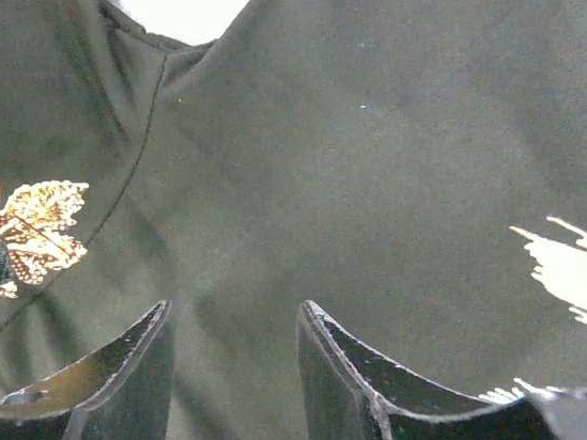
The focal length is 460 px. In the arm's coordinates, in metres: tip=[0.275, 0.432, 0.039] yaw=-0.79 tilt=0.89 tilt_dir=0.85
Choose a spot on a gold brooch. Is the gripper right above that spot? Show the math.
Gold brooch: pixel (43, 205)
Where the gripper would land: (241, 302)
Error right in the picture ≈ -0.046 m
Error up in the picture ≈ 0.030 m
Picture right, in the arm's axes = (cos(yaw), sin(yaw)) = (cos(-0.79), sin(-0.79)) = (0.704, -0.710)
Picture up, in the arm's axes = (-sin(yaw), cos(yaw)) = (0.710, 0.704)
Move = error right · picture right + error up · picture up = -0.046 · (0.704, -0.710) + 0.030 · (0.710, 0.704) = (-0.011, 0.054) m
Goal = tip + move = (0.275, 0.432) + (-0.011, 0.054) = (0.264, 0.486) m
Length of the move = √((-0.011)² + 0.054²) = 0.055 m
Lined up (within 0.02 m)? 0.055 ≥ 0.02, so no
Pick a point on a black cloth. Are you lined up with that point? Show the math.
Black cloth: pixel (317, 157)
Where the gripper would land: (241, 302)
Error right in the picture ≈ 0.027 m
Error up in the picture ≈ 0.053 m
Picture right, in the arm's axes = (cos(yaw), sin(yaw)) = (cos(-0.79), sin(-0.79)) = (0.704, -0.710)
Picture up, in the arm's axes = (-sin(yaw), cos(yaw)) = (0.710, 0.704)
Move = error right · picture right + error up · picture up = 0.027 · (0.704, -0.710) + 0.053 · (0.710, 0.704) = (0.057, 0.018) m
Goal = tip + move = (0.275, 0.432) + (0.057, 0.018) = (0.332, 0.450) m
Length of the move = √(0.057² + 0.018²) = 0.060 m
Lined up (within 0.02 m)? 0.060 ≥ 0.02, so no
